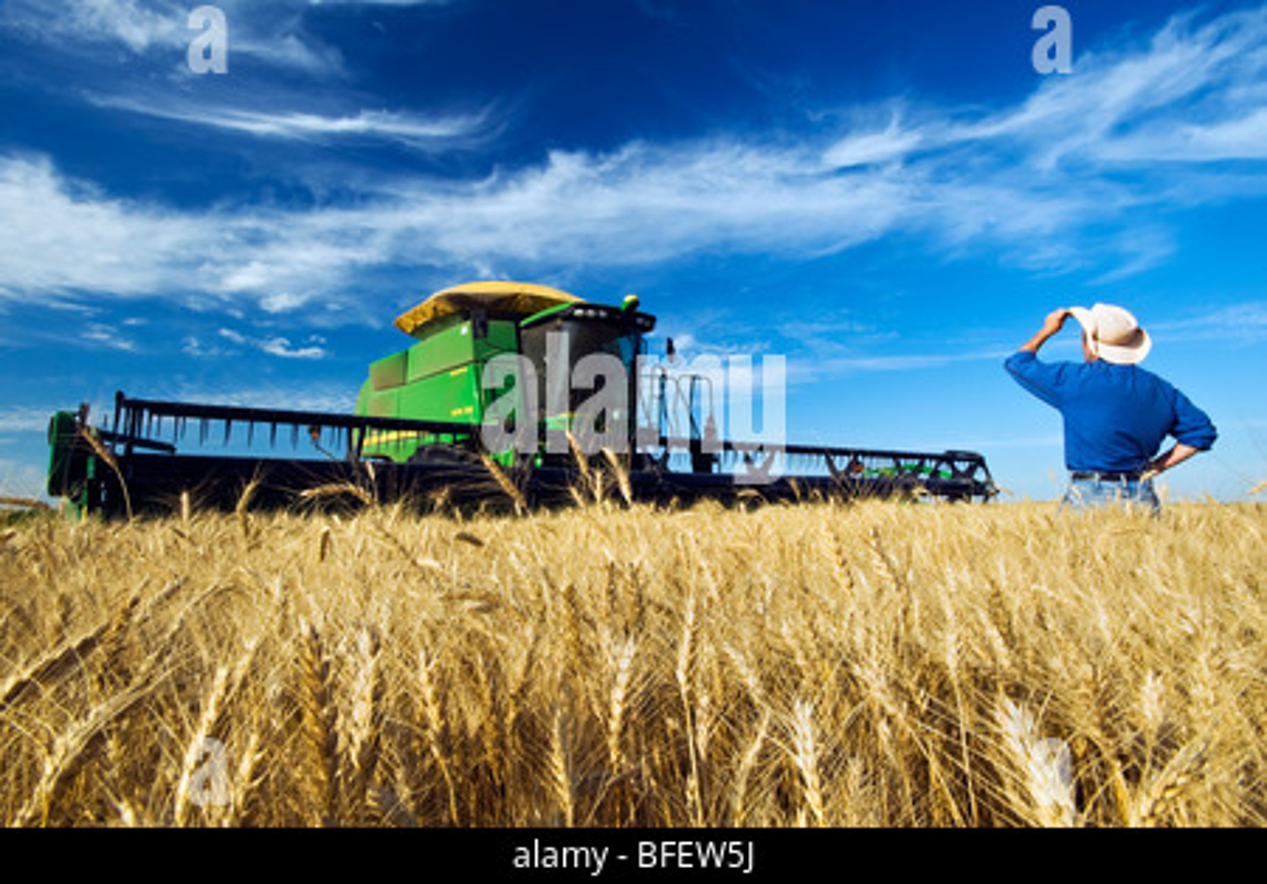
From the camera, how far is the white cowboy hat at (x=1113, y=333), in metres?

Its depth is about 3.29 m.

